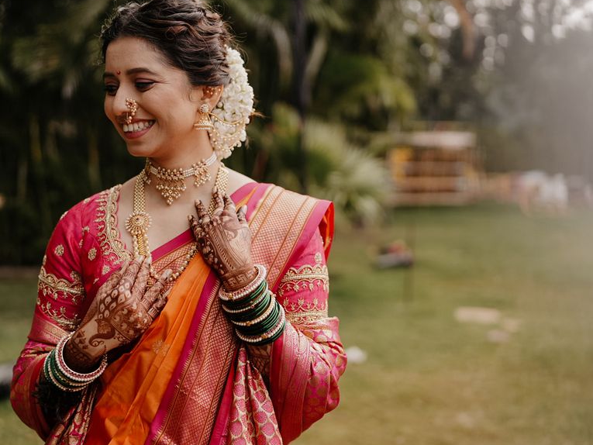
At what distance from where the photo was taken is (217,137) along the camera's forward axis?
178 cm

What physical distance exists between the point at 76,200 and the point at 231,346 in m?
8.63

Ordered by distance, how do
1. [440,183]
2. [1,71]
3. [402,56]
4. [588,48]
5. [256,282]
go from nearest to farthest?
[256,282] < [588,48] < [1,71] < [402,56] < [440,183]

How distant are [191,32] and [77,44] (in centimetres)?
712

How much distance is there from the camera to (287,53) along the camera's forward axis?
9589mm

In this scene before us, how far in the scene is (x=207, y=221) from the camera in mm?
1593

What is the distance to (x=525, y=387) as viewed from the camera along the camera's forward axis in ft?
17.8

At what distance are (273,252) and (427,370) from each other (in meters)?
4.45

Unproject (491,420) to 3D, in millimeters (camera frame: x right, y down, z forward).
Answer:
(1339, 1358, 4789)

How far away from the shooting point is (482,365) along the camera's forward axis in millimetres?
5908

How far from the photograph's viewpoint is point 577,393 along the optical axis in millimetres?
5273

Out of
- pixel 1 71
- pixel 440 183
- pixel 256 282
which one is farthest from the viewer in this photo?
pixel 440 183

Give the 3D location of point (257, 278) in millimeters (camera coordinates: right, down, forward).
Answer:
(-84, 122, 1520)

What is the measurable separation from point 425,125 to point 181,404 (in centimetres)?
2020

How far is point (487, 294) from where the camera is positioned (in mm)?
8474

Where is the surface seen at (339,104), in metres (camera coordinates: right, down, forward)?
(0.67, -1.85, 10.99)

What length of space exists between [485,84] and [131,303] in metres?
20.1

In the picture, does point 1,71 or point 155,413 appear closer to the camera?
point 155,413

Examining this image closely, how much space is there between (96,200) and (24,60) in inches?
291

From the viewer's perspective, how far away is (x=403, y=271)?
32.6ft

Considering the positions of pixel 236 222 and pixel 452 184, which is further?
pixel 452 184

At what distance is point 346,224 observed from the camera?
8.15m
